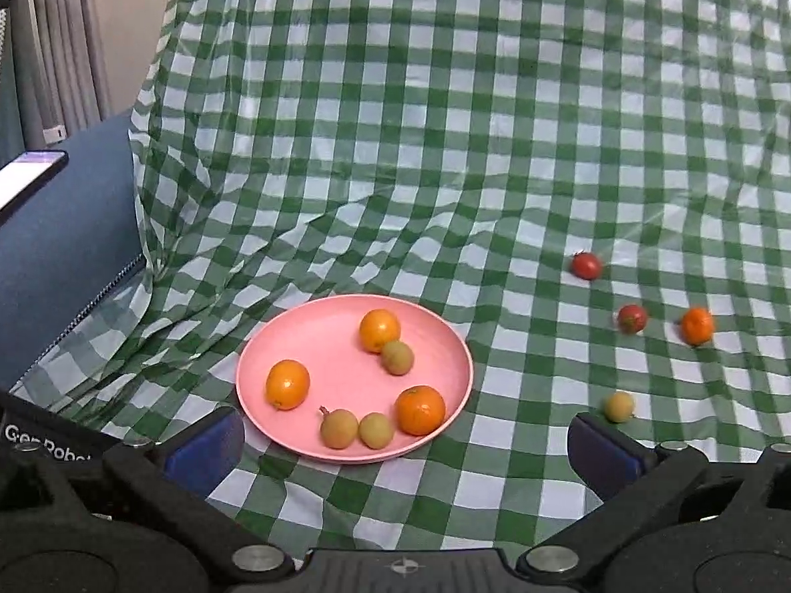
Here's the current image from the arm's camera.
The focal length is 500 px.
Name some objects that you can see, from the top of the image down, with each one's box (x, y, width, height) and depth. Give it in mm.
red tomato: [571, 252, 32, 28]; 543 mm
pink plate: [235, 294, 238, 170]; 468 mm
red tomato: [617, 304, 30, 31]; 472 mm
orange fruit: [680, 307, 35, 40]; 454 mm
orange fruit: [359, 309, 42, 45]; 449 mm
green round fruit: [380, 340, 35, 36]; 429 mm
orange fruit: [265, 360, 45, 51]; 387 mm
orange fruit: [394, 385, 52, 51]; 366 mm
green round fruit: [320, 409, 38, 40]; 361 mm
green round fruit: [358, 413, 36, 37]; 364 mm

